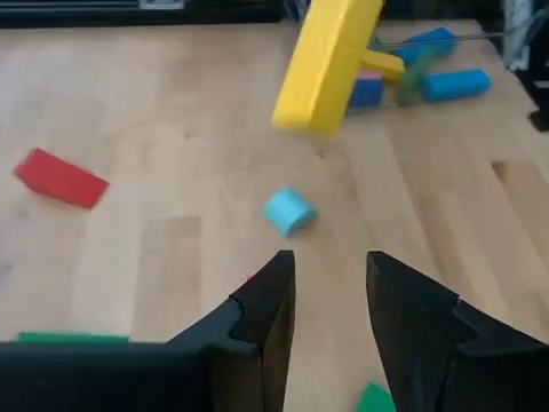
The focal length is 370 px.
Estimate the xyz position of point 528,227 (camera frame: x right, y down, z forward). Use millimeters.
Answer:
(227, 19, 314)

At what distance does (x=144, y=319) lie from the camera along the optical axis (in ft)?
0.883

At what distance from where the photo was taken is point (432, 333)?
64 mm

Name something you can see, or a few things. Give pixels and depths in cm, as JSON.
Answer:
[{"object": "small cyan block", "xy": [289, 211], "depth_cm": 30.2}]

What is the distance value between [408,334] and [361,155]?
0.299 meters

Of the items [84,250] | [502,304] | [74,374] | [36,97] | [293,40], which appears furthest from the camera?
[293,40]

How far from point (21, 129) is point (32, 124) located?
1.1 cm

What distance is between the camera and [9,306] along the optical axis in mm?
274

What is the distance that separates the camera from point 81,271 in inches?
11.38

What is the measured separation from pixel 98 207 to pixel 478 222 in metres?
0.330

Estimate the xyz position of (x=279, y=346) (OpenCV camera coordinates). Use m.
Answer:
(0.001, 0.028, 0.074)

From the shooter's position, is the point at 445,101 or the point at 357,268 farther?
the point at 445,101

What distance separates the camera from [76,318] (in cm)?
27.0

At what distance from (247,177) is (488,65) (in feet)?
1.114

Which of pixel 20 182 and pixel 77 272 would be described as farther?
pixel 20 182

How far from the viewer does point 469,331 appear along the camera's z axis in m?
0.059

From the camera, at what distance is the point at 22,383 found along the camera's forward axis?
0.037 meters

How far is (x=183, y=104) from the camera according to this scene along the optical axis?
1.286 ft
